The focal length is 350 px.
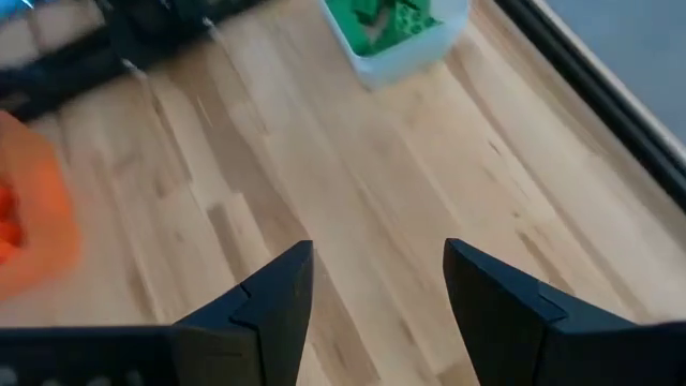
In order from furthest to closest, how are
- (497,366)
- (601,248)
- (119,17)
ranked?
(119,17) > (601,248) > (497,366)

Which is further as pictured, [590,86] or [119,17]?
[119,17]

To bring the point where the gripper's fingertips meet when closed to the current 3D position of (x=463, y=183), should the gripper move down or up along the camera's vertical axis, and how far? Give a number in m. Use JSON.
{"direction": "up", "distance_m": 0.029}

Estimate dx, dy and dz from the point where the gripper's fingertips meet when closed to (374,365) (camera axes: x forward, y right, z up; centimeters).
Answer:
(20.9, 1.3, -13.9)

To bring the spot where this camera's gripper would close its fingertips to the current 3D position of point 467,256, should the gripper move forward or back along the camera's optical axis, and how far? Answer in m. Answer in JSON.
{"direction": "back", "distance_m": 0.019}

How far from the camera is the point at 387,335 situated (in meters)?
0.32

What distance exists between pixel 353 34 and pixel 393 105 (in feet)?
0.33

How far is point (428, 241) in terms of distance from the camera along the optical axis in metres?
0.34

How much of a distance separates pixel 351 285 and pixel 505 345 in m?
0.28

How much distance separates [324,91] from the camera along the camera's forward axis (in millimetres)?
403

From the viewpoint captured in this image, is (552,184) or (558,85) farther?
(558,85)

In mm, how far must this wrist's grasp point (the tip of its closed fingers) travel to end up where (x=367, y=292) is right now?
240

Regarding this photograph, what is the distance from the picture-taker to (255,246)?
0.36 m

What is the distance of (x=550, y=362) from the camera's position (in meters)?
0.06

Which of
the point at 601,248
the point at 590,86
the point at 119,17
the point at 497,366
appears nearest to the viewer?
the point at 497,366

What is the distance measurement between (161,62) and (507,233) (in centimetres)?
45.5

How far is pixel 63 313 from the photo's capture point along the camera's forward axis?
1.188 ft

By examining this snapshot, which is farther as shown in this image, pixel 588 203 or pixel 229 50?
pixel 229 50

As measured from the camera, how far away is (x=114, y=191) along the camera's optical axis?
0.40m

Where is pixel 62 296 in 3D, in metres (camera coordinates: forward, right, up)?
(0.368, -0.306, -0.109)

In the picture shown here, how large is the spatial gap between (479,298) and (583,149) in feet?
1.15

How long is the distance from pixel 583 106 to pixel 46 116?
0.64m

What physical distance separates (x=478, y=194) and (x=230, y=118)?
28.9cm

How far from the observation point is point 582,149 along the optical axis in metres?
0.35

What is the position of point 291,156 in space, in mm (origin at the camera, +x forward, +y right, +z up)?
(385, -64, 42)

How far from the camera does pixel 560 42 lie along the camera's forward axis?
374 millimetres

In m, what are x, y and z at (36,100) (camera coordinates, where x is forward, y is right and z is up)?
(0.417, -0.379, 0.114)
